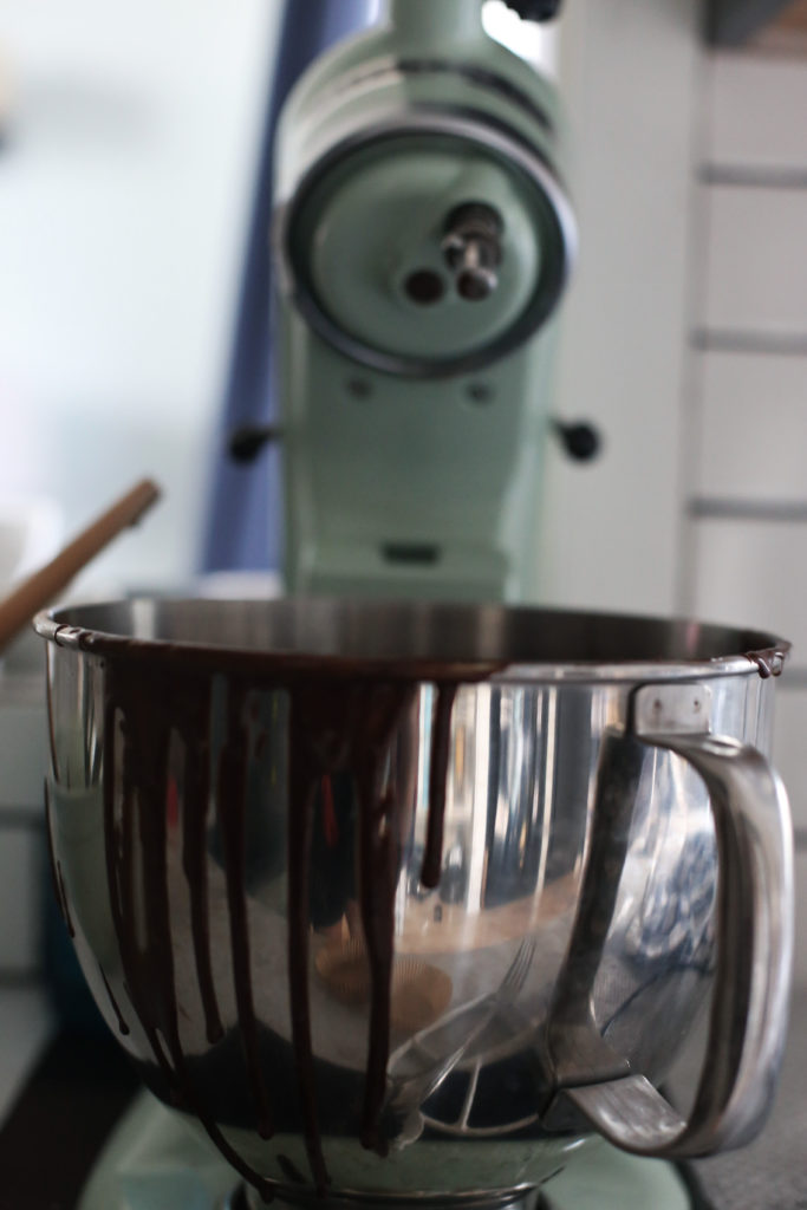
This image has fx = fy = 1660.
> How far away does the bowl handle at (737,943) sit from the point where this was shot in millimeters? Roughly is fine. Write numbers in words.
Four hundred fifty-three millimetres
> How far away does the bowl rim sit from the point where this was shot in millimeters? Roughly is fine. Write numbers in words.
Four hundred fifty-four millimetres
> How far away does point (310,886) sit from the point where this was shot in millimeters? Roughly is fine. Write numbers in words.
Four hundred sixty-nine millimetres
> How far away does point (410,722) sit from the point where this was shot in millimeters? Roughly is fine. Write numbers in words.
Four hundred fifty-seven millimetres
